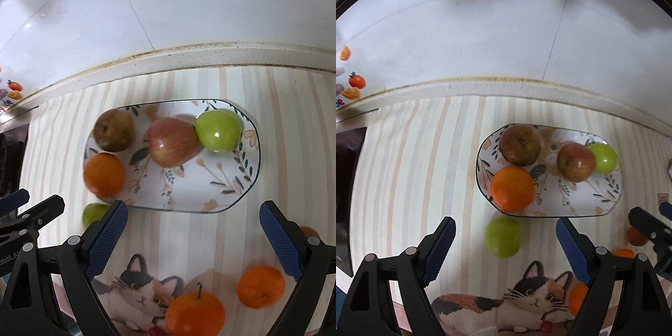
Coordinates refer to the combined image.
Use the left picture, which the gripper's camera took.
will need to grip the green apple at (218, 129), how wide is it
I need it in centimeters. Maybe 6.1 centimeters.
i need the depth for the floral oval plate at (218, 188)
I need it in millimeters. I'd say 239 millimeters.
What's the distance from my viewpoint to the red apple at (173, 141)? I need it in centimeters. About 21.1 centimeters from the camera.
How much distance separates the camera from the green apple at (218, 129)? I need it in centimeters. I'd say 21.5 centimeters.
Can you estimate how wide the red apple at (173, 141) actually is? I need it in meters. Around 0.060 meters across.
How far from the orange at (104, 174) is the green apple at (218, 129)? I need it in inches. Roughly 6.4 inches in a straight line.
